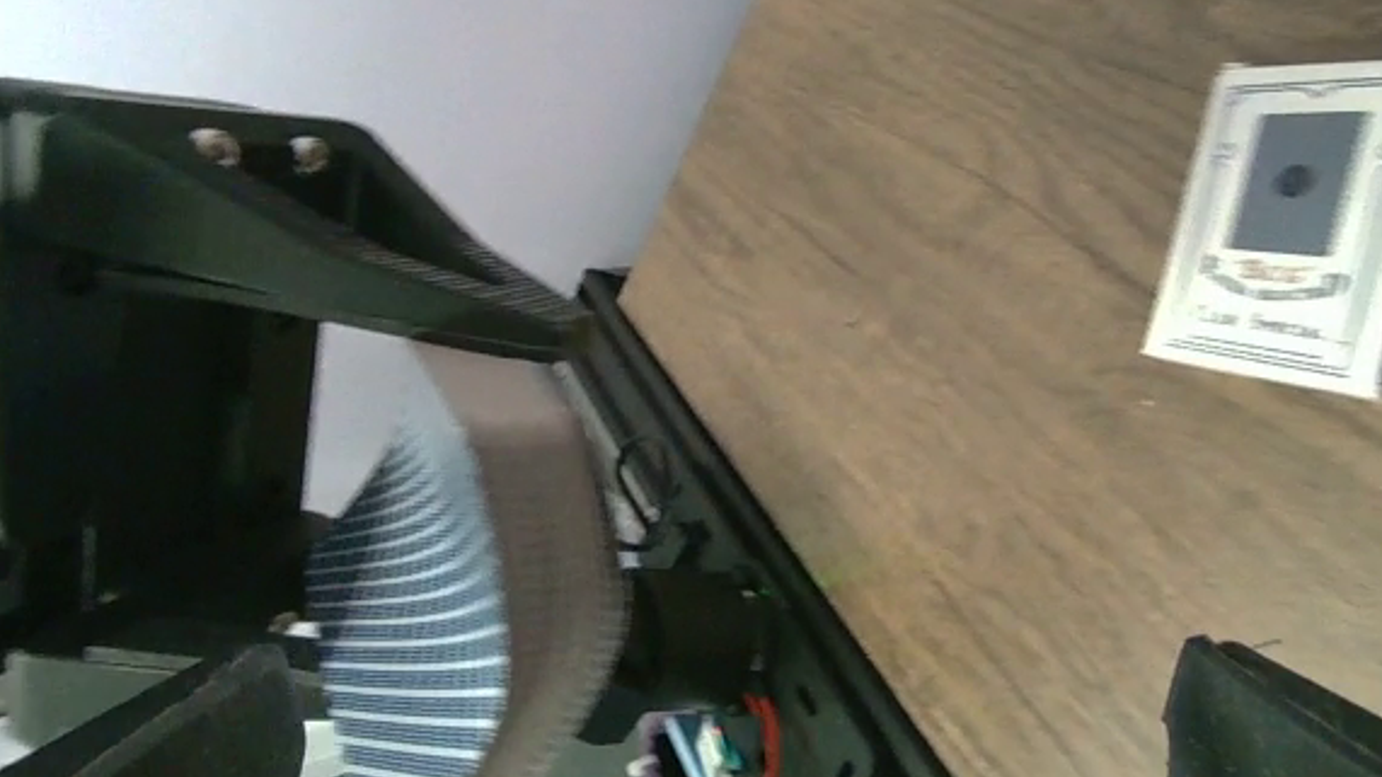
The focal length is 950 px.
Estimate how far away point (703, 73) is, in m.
0.629
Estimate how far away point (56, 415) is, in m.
0.142
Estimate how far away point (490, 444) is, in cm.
11.5
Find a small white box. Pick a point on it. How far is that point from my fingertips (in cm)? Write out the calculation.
Where the fingertips would meet: at (732, 699), depth ≈ 9.5 cm
Small white box: at (1320, 194), depth ≈ 25.6 cm
Forward = object depth − fingertip depth = 25.6 − 9.5 = 16.1 cm
Right of the fingertips ≈ 16.3 cm
Down from the fingertips ≈ -7.9 cm
Total distance = √(forward² + right² + down²) = √(16.1² + 16.3² + (-7.9)²) = 24.2 cm
